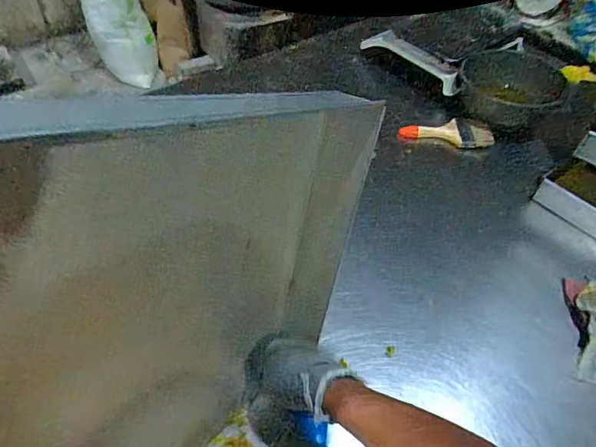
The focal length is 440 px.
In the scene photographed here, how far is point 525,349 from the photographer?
71.8 centimetres

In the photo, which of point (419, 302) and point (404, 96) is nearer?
point (419, 302)

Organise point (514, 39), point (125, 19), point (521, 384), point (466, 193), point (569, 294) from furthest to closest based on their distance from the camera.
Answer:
point (125, 19) → point (514, 39) → point (466, 193) → point (569, 294) → point (521, 384)

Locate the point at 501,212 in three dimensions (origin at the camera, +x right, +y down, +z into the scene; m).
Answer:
(0.422, -0.023, 0.918)

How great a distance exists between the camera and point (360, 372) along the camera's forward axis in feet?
2.252

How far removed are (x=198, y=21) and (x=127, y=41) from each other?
15.85 inches

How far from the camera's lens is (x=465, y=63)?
1.123 metres

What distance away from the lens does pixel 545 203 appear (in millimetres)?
927

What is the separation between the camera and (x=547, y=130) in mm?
938

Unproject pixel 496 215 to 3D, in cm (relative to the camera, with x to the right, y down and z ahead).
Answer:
(41.2, -1.7, 91.7)

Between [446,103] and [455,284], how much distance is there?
1.963ft

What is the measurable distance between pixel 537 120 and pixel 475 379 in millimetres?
601

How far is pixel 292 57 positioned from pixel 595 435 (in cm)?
125.4

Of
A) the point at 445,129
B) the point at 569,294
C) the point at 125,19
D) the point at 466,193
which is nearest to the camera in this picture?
the point at 569,294

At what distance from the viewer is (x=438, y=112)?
120.9cm

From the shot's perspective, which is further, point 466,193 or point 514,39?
point 514,39

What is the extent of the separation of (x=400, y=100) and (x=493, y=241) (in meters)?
0.583

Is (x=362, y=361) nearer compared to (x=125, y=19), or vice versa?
(x=362, y=361)

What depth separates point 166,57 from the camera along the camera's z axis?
8.522 feet

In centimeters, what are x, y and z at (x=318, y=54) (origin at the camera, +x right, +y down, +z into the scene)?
(6.5, -53.6, 140.5)

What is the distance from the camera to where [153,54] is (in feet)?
8.347

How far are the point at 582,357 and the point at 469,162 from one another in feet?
1.531

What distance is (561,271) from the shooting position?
0.824m
